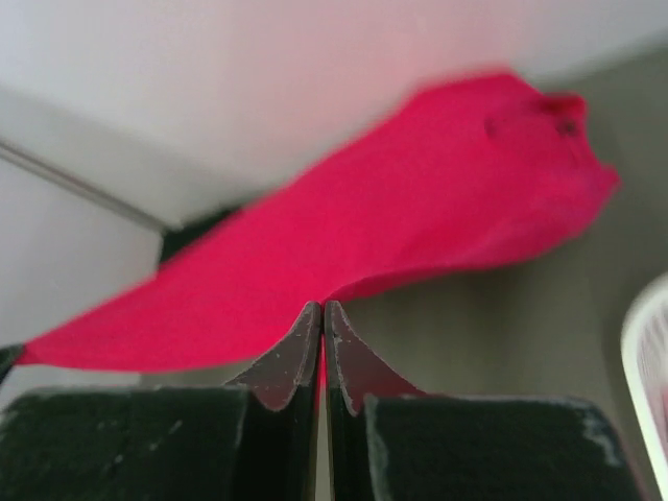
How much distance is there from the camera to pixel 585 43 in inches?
20.51

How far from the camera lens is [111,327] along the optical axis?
448 millimetres

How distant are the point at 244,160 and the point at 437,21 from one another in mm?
439

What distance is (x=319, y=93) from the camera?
0.63 metres

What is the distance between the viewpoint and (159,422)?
1.26 inches

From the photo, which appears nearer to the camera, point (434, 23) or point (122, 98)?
point (434, 23)

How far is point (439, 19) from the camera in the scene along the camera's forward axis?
1.668 feet

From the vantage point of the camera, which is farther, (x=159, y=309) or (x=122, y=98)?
(x=122, y=98)

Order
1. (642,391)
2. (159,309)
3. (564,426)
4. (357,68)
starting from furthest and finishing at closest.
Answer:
1. (357,68)
2. (159,309)
3. (642,391)
4. (564,426)

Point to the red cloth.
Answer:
(365,240)

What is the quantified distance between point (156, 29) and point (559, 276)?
1.971 feet

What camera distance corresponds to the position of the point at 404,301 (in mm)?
551

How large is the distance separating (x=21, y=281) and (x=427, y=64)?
833 millimetres

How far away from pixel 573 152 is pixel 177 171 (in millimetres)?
725

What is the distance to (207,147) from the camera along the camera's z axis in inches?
30.59

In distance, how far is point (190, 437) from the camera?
3.1 cm

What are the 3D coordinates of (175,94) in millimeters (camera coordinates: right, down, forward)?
(-256, -258, 657)

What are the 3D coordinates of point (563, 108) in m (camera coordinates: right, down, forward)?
(0.278, -0.177, 0.490)
